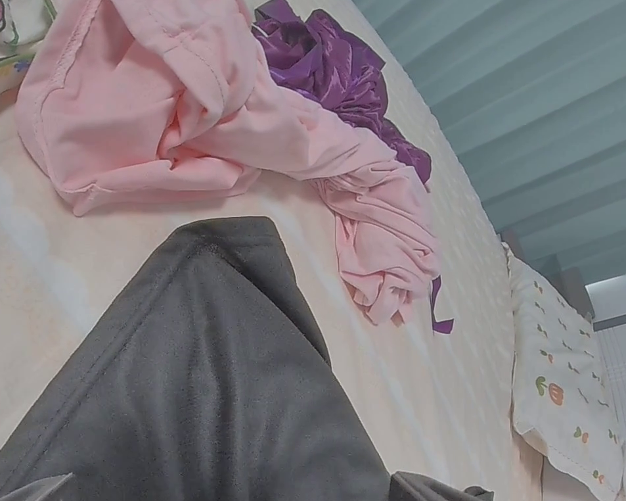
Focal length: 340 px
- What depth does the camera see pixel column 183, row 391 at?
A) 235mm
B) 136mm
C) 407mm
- B
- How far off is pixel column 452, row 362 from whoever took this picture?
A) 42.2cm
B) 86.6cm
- A
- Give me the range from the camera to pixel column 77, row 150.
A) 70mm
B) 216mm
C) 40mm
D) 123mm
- D
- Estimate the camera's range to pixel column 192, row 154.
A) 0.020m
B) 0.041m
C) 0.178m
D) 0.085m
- C
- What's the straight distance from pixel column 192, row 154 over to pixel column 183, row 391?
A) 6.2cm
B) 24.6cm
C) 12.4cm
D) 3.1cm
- C
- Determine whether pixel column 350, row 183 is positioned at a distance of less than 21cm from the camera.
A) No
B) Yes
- A
